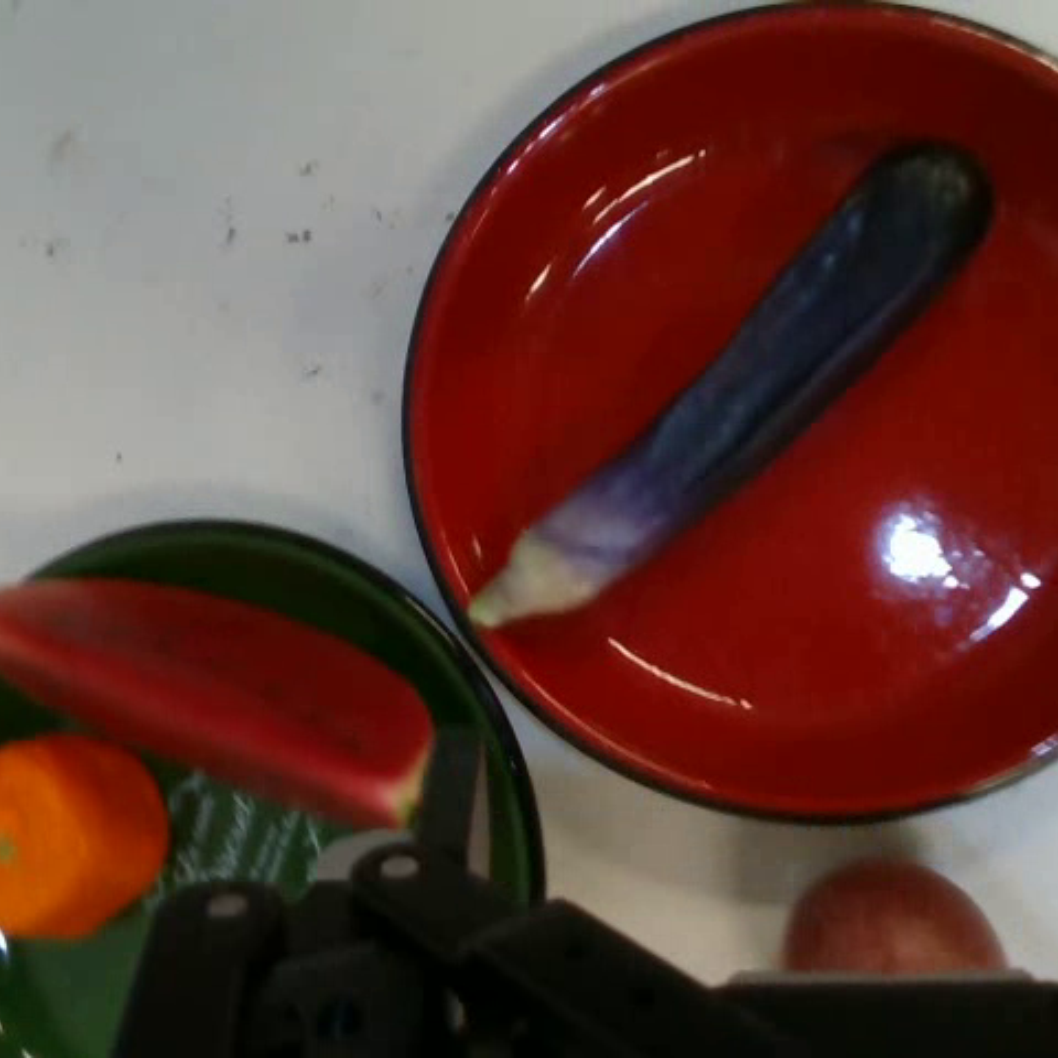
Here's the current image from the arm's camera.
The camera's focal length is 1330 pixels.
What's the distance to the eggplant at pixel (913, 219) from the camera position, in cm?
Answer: 39.4 cm
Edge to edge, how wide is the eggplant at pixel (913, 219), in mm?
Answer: 34 mm
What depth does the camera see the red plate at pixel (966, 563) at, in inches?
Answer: 16.2 in
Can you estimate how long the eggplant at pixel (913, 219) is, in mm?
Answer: 187 mm
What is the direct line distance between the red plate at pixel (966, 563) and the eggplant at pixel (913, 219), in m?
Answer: 0.106 m
